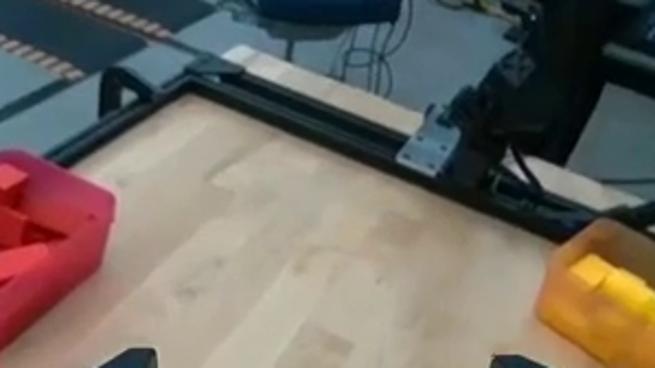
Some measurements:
Prompt: Distance of the orange bin located at (645, 314) from the lens, in m? Use a full sentence.
Response: The distance from the camera to the orange bin located at (645, 314) is 0.638 m.

Prompt: i need the depth for the spot at (237, 12)
Give it in m. Use a full sentence.
Response: In camera coordinates, the spot at (237, 12) has a depth of 2.489 m.

Prompt: How far back from the lens is the spot at (524, 301), in m? Use a full sentence.
Response: Relative to the camera, the spot at (524, 301) sits at a depth of 0.716 m.

Prompt: please estimate depth for the spot at (461, 233)
Give it in m. Use a full sentence.
Response: The spot at (461, 233) appears at a camera distance of 0.790 m.

